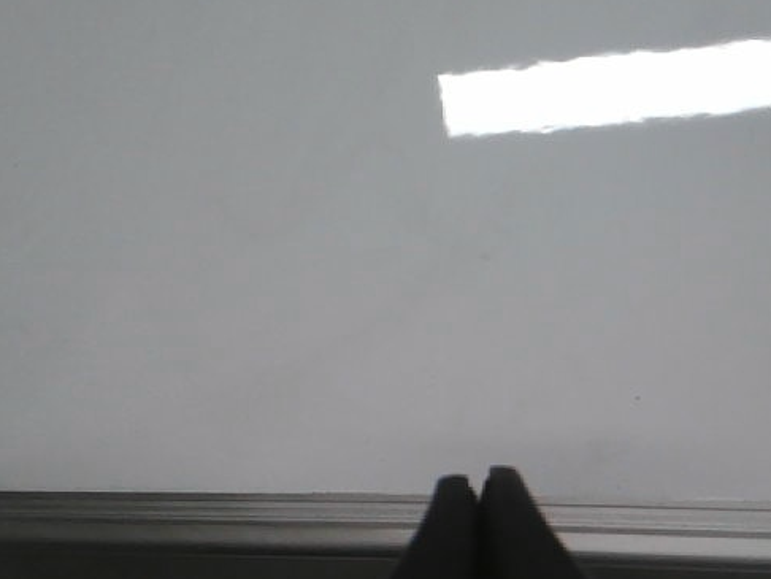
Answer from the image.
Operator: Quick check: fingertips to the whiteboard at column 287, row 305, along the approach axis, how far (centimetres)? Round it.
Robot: 18 centimetres
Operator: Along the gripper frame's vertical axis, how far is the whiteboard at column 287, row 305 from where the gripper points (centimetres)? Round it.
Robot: 3 centimetres down
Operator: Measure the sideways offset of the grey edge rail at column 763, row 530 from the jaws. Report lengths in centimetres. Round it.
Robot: 9 centimetres to the right
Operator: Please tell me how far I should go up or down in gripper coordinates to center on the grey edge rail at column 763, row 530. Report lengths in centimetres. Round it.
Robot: 8 centimetres down
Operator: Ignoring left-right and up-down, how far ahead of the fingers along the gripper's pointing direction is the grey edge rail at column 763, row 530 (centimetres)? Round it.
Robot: 11 centimetres
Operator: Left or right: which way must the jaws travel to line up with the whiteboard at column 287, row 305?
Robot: left
